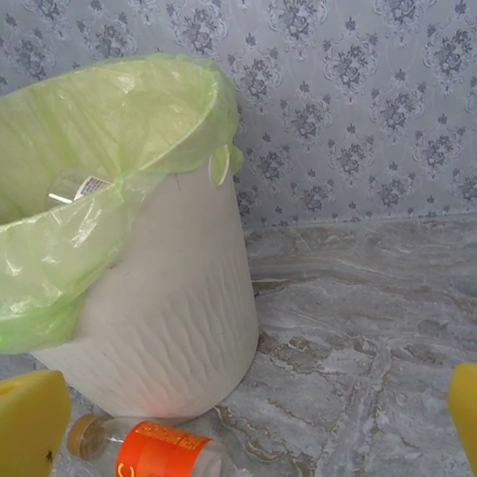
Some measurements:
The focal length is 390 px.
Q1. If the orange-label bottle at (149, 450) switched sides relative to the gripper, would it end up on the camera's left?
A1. No.

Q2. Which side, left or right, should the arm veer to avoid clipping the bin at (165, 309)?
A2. Right.

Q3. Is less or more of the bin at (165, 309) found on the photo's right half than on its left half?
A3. Less.

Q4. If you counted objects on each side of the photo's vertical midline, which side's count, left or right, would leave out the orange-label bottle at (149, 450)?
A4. Right.

